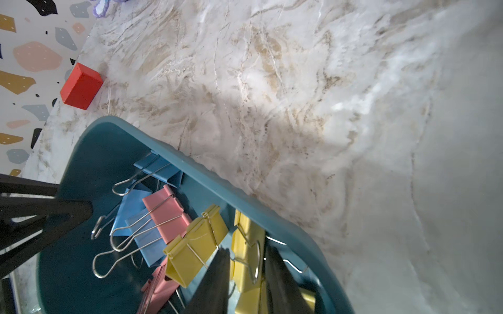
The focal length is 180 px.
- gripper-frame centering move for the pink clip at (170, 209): 7.7 cm left / 3.3 cm down
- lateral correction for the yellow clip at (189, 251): left
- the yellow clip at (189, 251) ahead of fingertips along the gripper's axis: 1.8 cm
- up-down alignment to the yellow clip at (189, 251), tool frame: 2.1 cm down
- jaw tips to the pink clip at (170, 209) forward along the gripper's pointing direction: 6.9 cm
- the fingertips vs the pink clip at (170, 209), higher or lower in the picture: lower
